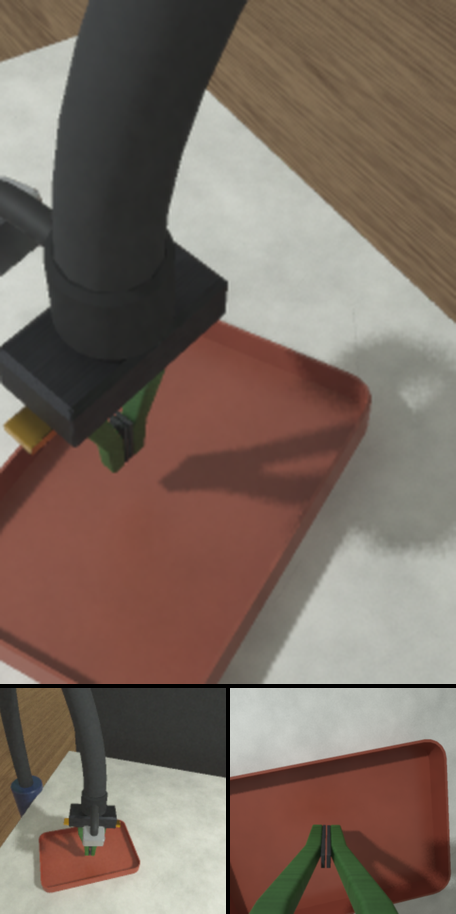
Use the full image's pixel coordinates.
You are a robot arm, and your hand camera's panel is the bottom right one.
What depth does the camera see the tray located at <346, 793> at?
14.4 centimetres or so.
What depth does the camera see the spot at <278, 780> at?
13.1 centimetres or so.
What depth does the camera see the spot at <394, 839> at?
16.1 centimetres or so.
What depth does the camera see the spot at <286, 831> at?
14.1 centimetres or so.
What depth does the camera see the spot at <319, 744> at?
13.5 centimetres or so.
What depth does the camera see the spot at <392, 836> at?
16.0 centimetres or so.
